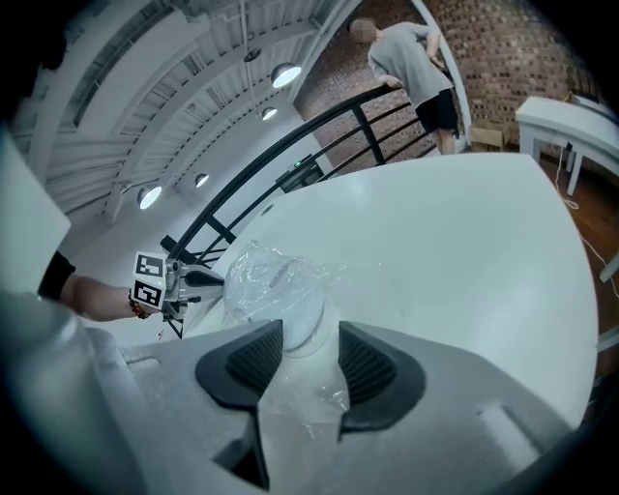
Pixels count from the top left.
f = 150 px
Of the point at (x=358, y=279) and the black rail at (x=280, y=145), the camera is farther from the black rail at (x=280, y=145).
The Euclidean distance from the black rail at (x=280, y=145) to the point at (x=261, y=117) measures 492.6 centimeters.
The estimated depth of the point at (x=356, y=176) from the camera is 30.6 centimeters.
